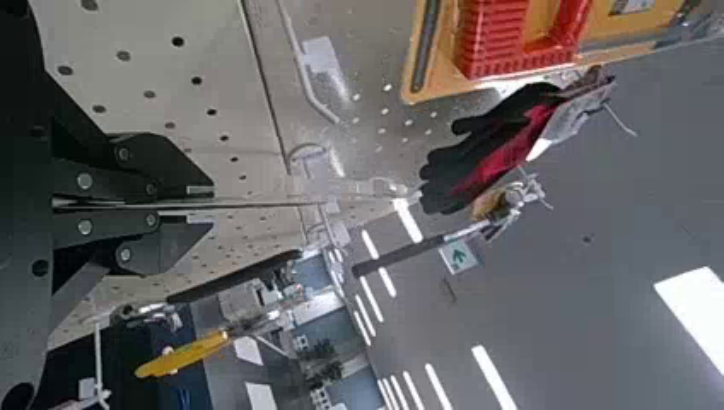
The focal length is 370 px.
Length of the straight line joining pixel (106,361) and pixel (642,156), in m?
Around 2.176 m, point to point.
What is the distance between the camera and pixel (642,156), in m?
Roughly 1.427 m.
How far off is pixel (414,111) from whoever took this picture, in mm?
Approximately 361 mm.
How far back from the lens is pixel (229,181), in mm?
It's roughly 330 mm from the lens.
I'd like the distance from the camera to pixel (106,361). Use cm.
I'd say 135.8 cm.
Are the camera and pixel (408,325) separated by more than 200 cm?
yes
